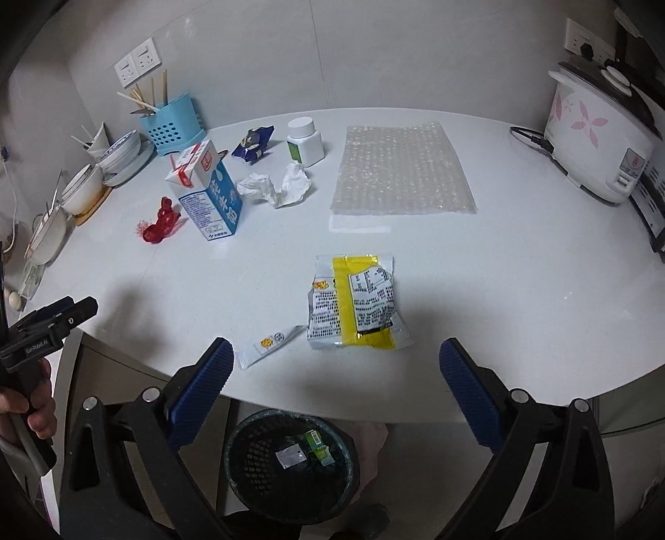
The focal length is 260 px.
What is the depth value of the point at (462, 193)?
294mm.
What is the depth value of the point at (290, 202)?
312mm.
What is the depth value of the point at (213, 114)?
500mm.
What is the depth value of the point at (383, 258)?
252mm.
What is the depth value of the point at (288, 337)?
208mm.
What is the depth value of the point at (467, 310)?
215mm.
